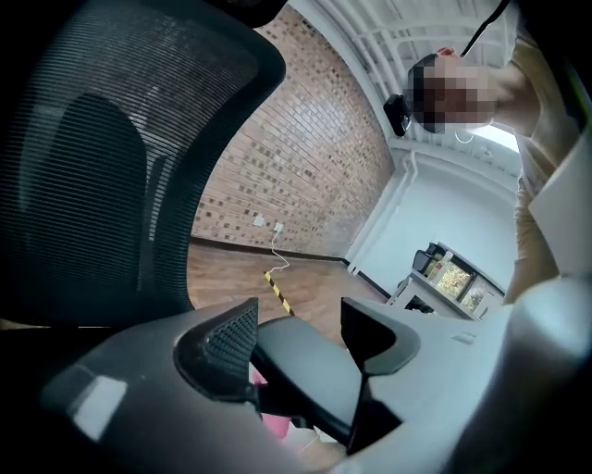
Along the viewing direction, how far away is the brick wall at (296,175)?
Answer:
4.3 feet
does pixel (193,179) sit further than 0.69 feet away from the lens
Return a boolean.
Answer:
False
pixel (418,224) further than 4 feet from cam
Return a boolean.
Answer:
True
